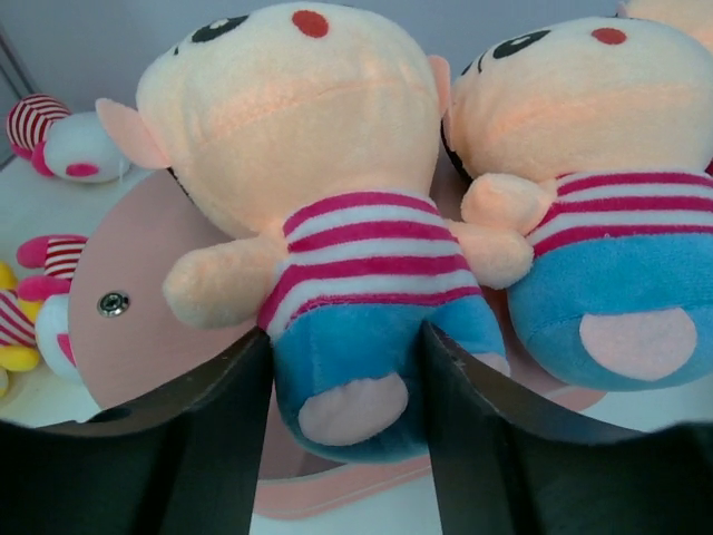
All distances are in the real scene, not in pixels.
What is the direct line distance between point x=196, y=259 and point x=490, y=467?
0.091 metres.
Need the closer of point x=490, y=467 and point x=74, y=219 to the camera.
Point x=490, y=467.
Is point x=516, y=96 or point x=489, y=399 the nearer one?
Point x=489, y=399.
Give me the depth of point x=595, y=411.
0.554 metres.
